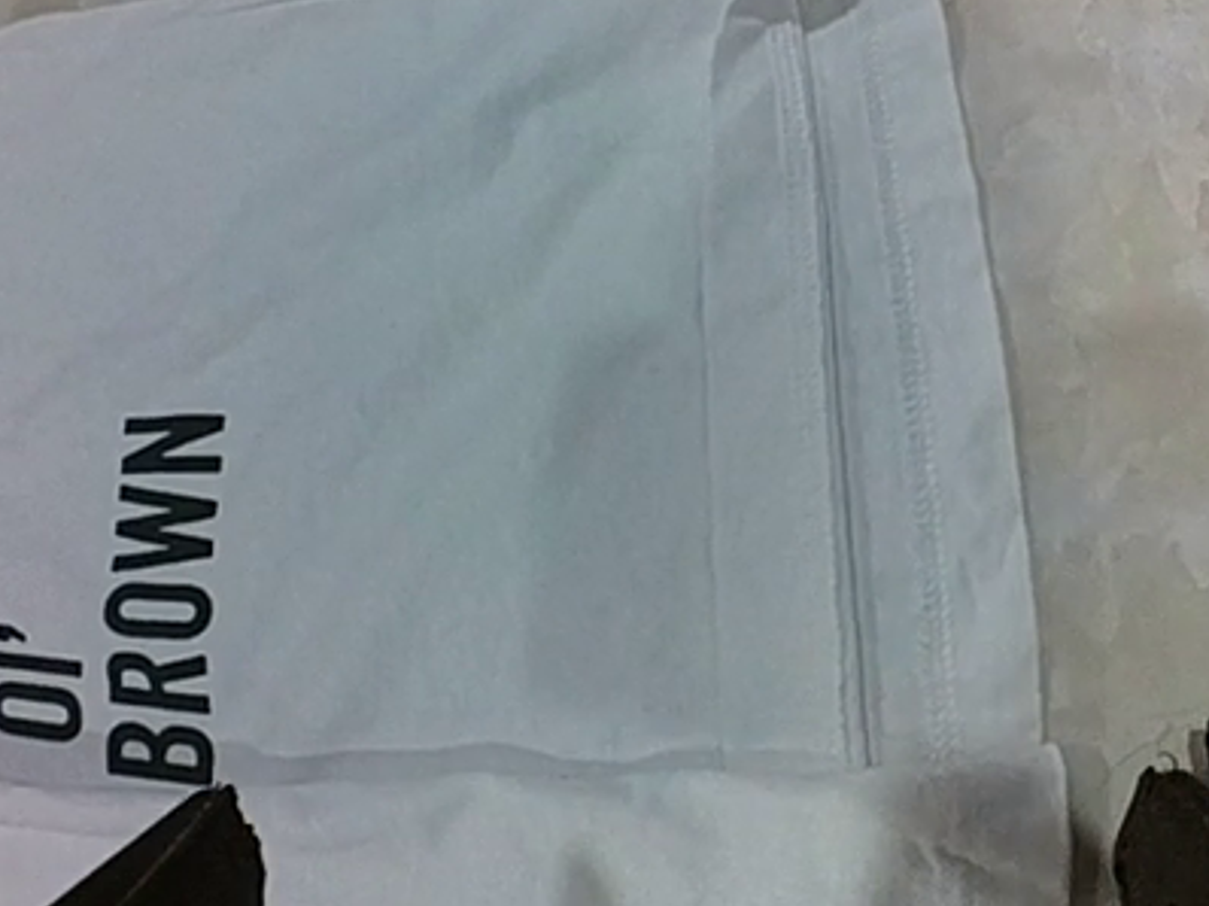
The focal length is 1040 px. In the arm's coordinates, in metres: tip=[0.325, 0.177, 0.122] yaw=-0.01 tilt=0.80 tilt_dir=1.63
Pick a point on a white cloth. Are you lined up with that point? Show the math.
White cloth: pixel (426, 360)
Spot straight below the gripper: (736, 782)
Error right in the picture ≈ -0.068 m
Error up in the picture ≈ 0.093 m
Picture right, in the arm's axes = (cos(yaw), sin(yaw)) = (cos(-0.01), sin(-0.01)) = (1.000, -0.010)
Picture up, in the arm's axes = (-sin(yaw), cos(yaw)) = (0.010, 1.000)
Move = error right * picture right + error up * picture up = -0.068 * (1.000, -0.010) + 0.093 * (0.010, 1.000) = (-0.067, 0.094) m
New position = tip + move = (0.325, 0.177) + (-0.067, 0.094) = (0.258, 0.271) m
Length of the move = sqrt((-0.067)^2 + 0.094^2) = 0.115 m
Lined up (within 0.02 m)? 0.115 >= 0.02, so no
